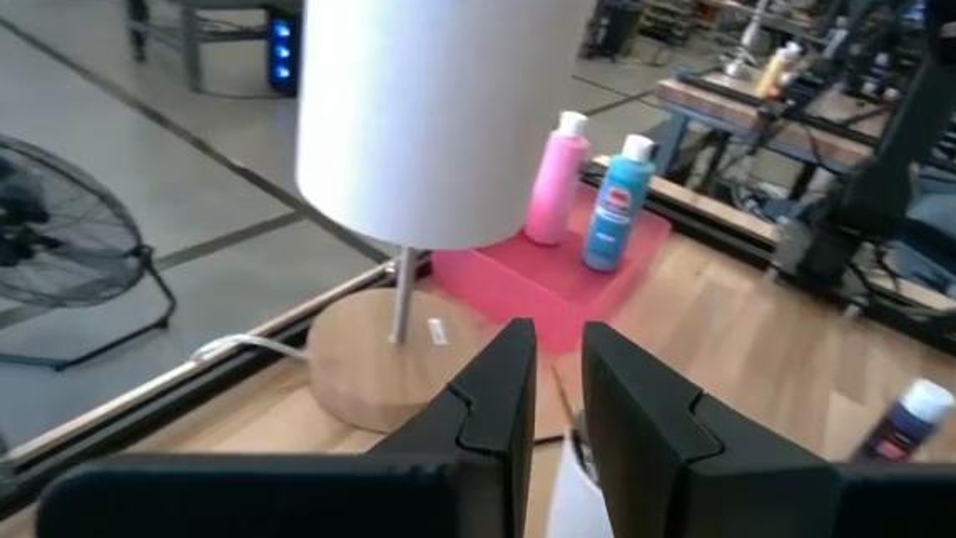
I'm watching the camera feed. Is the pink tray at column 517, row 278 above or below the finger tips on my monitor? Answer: In the photo, the pink tray at column 517, row 278 is above the finger tips.
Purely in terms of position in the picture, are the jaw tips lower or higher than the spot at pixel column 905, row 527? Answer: In the picture, the jaw tips appear higher than the spot at pixel column 905, row 527.
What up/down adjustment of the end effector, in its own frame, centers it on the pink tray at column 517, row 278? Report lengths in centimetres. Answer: For the arm to point straight at the pink tray at column 517, row 278, its up/down shift in the gripper's frame is 13.3 cm down.
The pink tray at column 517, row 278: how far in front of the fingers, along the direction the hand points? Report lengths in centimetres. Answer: Along where the gripper points, the separation between its tips and the pink tray at column 517, row 278 is 37.3 cm.
